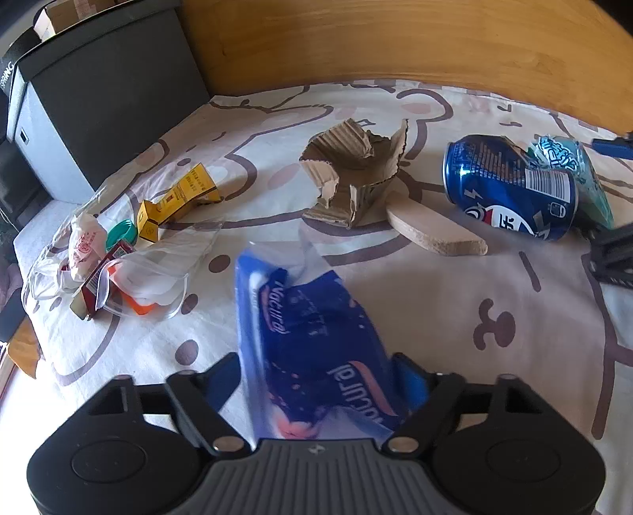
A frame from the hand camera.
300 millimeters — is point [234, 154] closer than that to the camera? No.
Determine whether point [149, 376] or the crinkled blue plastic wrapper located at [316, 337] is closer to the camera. From the camera's viewpoint, the closer of point [149, 376] and the crinkled blue plastic wrapper located at [316, 337] is the crinkled blue plastic wrapper located at [316, 337].
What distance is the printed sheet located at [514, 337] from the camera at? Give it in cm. Along the camera's viewing axis, the printed sheet located at [514, 337] is 14.8 centimeters out.
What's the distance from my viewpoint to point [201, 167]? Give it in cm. Point [201, 167] sits 29.9 centimeters from the camera.
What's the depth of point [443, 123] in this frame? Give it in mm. Relative to the camera, point [443, 123] sits at a depth of 313 millimeters.
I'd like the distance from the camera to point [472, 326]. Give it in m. Point [472, 326] is at a depth of 0.160 meters.
